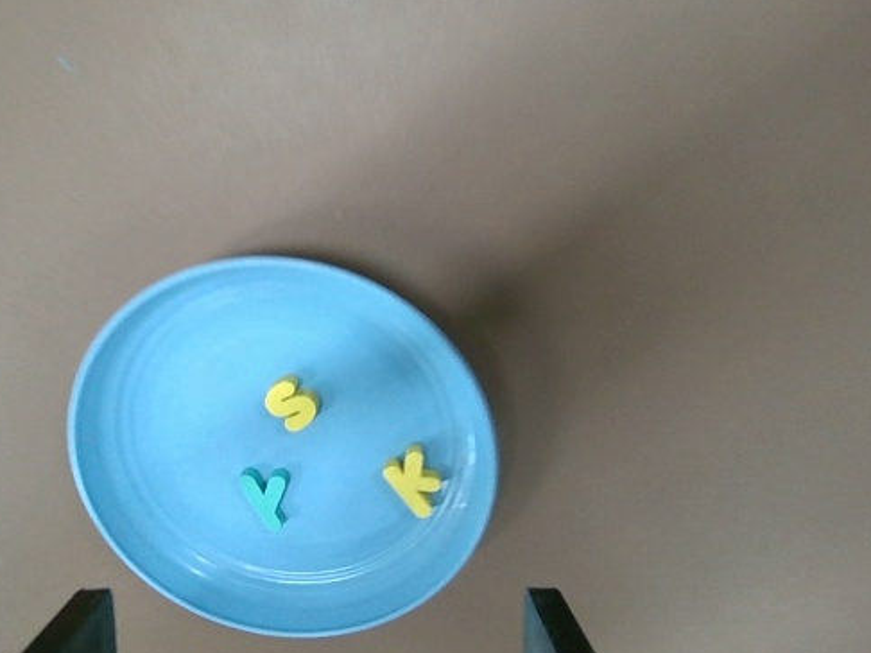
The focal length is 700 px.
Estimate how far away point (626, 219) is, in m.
0.295
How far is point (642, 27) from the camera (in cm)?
27.0
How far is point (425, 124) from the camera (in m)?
0.287
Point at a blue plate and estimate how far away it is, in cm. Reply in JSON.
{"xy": [171, 418], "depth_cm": 33.3}
